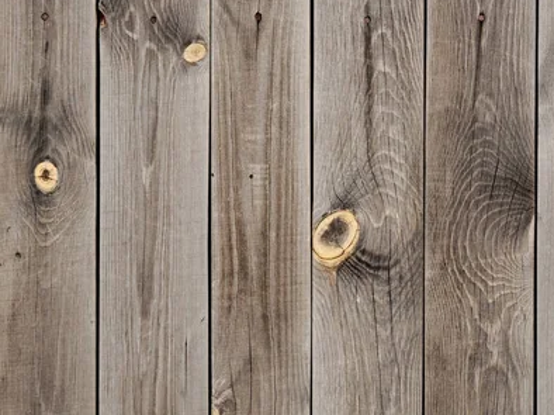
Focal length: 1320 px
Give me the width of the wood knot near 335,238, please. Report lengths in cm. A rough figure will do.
Approximately 4 cm

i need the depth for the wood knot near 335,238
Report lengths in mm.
Approximately 1198 mm

